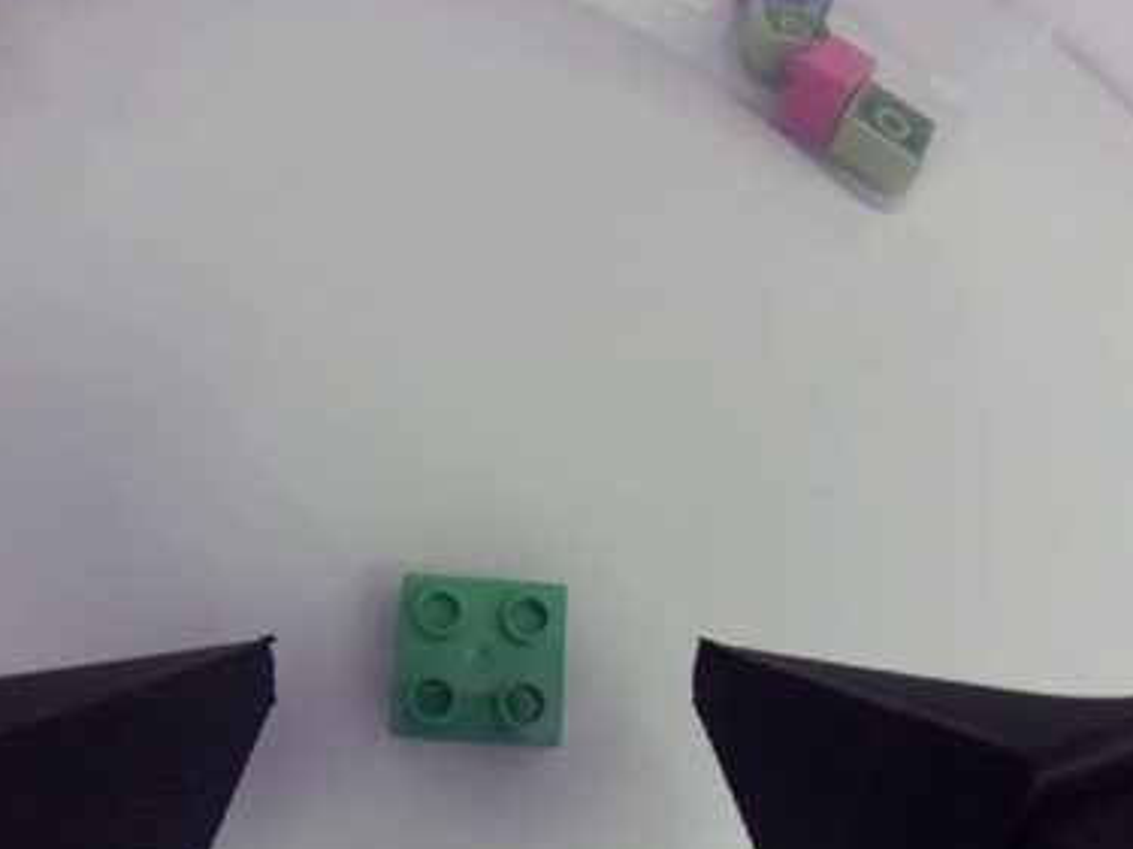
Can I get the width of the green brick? 1.2 inches
